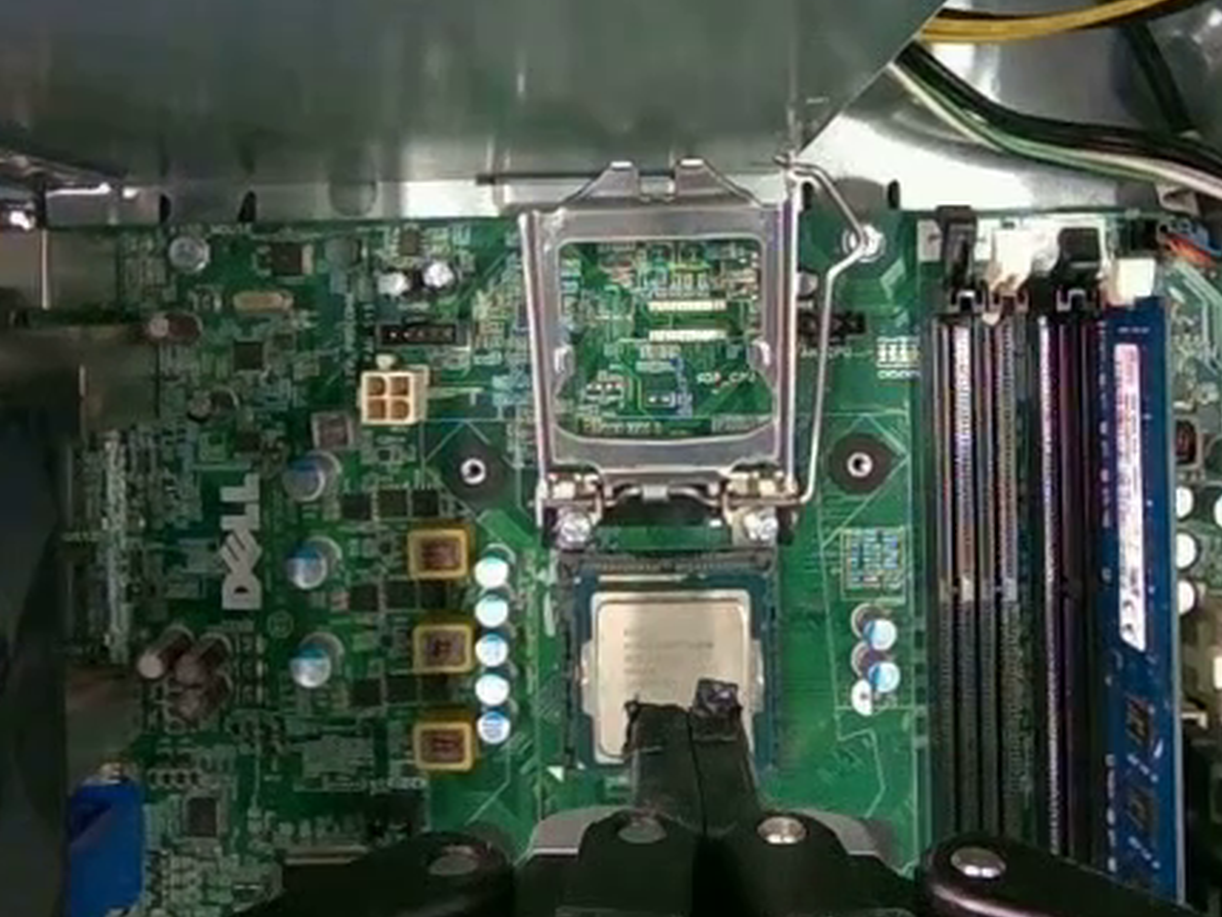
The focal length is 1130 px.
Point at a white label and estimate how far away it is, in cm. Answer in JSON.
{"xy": [240, 593], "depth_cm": 22.0}
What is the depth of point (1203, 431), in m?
0.22
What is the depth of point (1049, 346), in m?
0.21
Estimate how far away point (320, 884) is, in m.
0.10
